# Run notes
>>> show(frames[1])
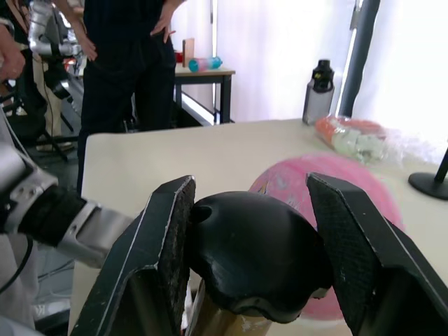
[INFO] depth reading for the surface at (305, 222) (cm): 8.6
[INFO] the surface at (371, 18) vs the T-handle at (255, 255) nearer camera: T-handle at (255, 255)
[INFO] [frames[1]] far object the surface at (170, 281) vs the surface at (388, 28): surface at (388, 28)
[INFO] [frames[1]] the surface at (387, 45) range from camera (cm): 87.1
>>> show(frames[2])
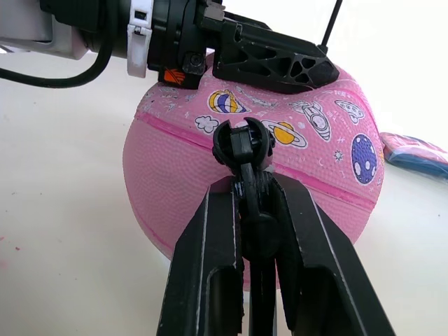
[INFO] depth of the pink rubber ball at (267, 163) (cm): 9.3
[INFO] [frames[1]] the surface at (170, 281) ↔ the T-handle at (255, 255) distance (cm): 2.2
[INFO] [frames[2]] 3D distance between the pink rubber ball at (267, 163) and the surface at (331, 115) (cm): 6.2
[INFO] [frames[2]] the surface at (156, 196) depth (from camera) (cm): 13.7
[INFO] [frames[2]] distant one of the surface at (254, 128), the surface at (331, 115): surface at (331, 115)
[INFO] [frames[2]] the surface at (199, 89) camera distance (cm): 14.4
